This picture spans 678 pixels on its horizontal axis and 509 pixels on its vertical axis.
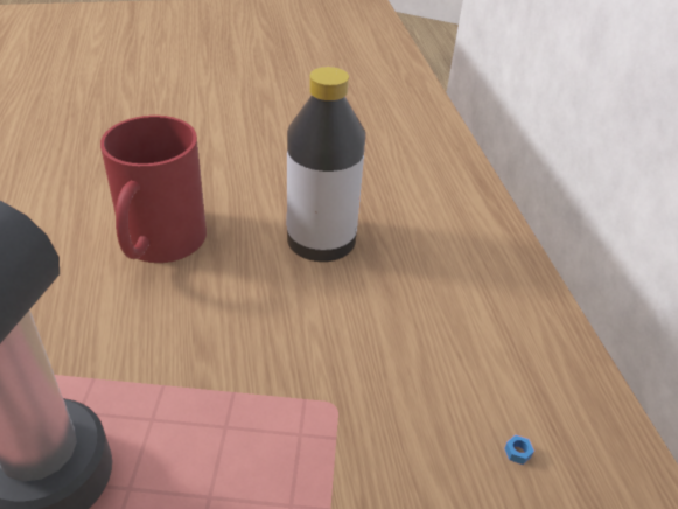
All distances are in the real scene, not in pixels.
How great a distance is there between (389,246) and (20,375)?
35.9cm

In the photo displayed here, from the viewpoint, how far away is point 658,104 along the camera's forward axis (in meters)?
0.666

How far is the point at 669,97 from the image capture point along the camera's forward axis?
25.59 inches

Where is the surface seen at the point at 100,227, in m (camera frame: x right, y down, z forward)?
(-0.224, -0.026, 0.613)

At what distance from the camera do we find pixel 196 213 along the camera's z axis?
0.574 meters

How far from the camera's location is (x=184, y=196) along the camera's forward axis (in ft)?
1.802

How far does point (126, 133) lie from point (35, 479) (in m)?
0.299

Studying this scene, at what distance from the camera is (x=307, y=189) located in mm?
544

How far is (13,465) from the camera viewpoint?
37.2 cm

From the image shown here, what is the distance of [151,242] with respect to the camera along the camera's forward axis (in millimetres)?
564

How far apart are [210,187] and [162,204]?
0.132 metres

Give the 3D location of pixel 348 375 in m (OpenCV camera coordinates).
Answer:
(0.007, 0.092, 0.501)

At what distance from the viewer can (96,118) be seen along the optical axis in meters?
0.756

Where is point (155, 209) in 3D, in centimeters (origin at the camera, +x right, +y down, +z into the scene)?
(-15.2, -3.7, 54.1)

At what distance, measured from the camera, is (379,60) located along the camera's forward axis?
0.905 metres
